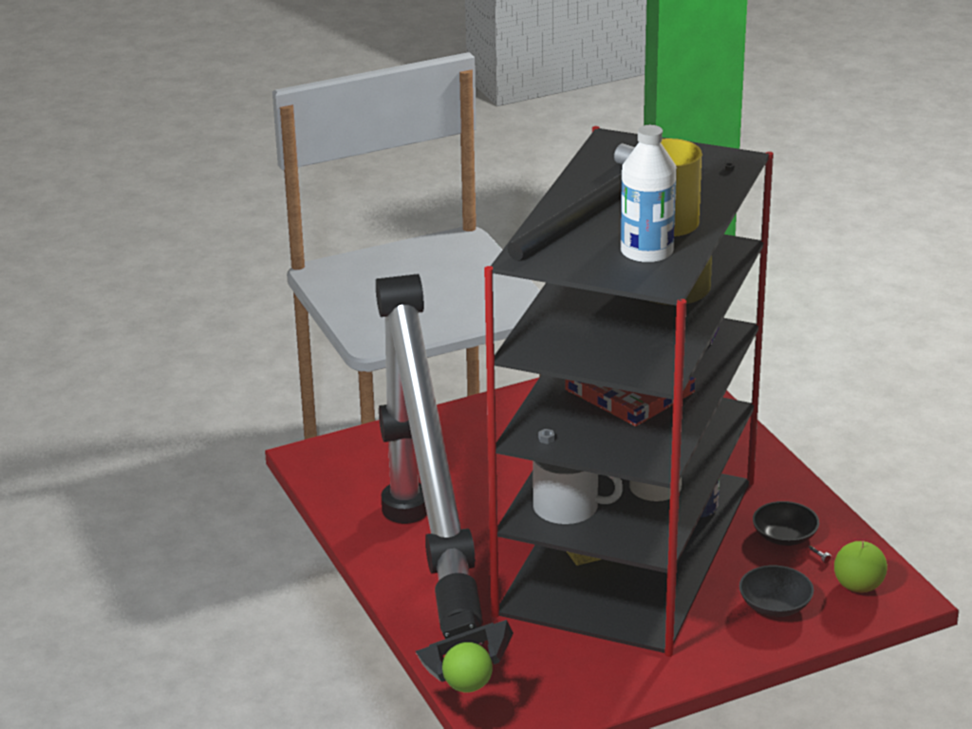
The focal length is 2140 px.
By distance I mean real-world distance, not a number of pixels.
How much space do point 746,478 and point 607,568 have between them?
12.24 inches

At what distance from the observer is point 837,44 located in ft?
20.960

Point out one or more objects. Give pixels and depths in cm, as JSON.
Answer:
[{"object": "mug", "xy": [568, 494], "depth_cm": 290.1}]

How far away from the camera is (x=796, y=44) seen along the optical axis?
639.4 centimetres

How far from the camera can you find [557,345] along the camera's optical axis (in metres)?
2.797

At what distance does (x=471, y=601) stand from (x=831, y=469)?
186.3 centimetres

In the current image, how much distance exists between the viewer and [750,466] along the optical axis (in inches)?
127.17

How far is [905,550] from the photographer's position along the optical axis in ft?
14.002

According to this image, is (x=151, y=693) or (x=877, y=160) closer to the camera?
(x=151, y=693)

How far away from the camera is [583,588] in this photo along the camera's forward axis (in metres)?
3.029

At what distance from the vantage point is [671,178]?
265.6 cm

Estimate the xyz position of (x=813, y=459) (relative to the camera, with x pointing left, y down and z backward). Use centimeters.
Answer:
(-69.7, 20.3, -454.2)

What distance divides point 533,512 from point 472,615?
0.226m

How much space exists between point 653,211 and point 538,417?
1.250 ft

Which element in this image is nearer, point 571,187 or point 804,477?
point 571,187

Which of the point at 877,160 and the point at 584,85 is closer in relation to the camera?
the point at 877,160

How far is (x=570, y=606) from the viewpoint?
117.90 inches

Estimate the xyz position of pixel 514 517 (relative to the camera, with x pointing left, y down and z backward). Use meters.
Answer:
(-0.040, 0.211, -2.942)
